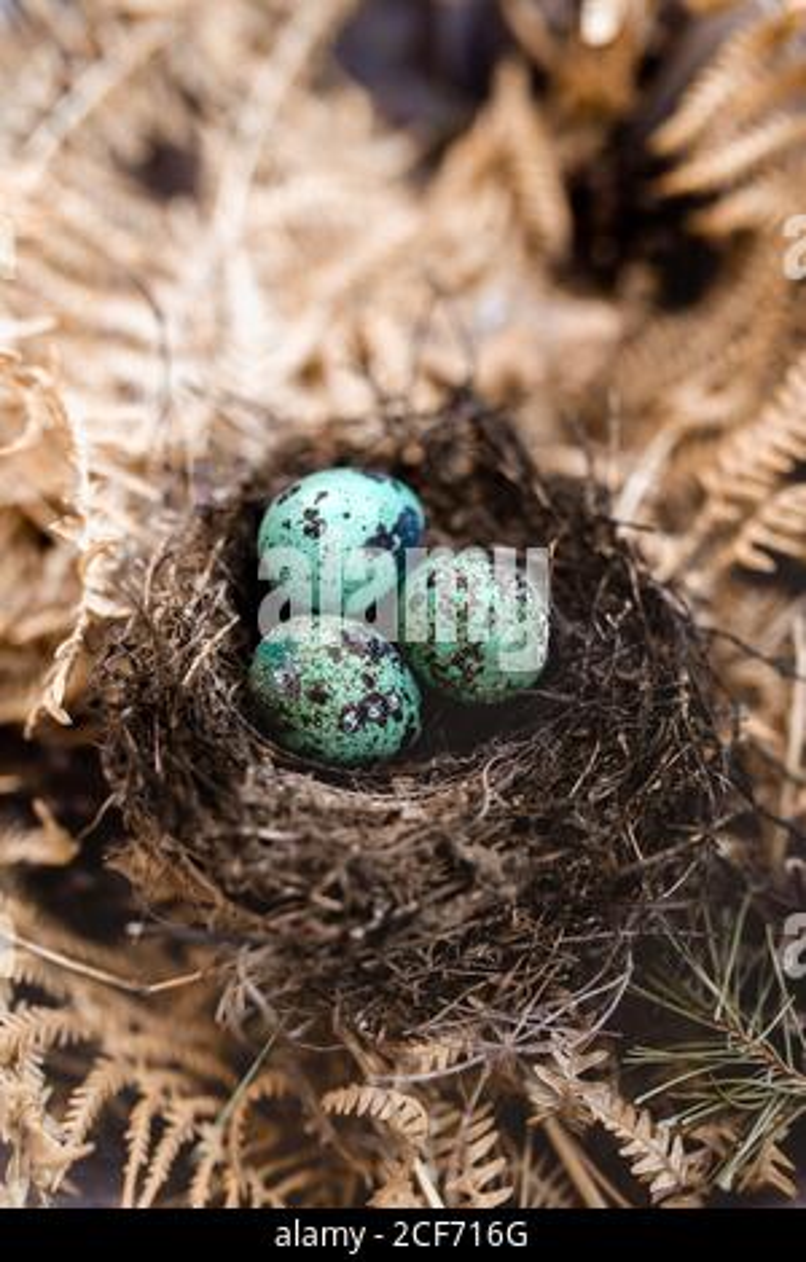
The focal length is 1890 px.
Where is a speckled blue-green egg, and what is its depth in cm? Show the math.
Pixel: (334, 691)
Endpoints: (259, 645), (415, 739)
Apparent size = √((415 - 259)² + (739 - 645)²) = 182 px
True size ≈ 3.0 cm
Distance = focal length · true size / apparent size = 1890 · 3.0 / 182 = 31.2 cm
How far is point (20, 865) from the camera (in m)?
0.329
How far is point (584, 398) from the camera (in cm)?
39.3
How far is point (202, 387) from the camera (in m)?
0.361
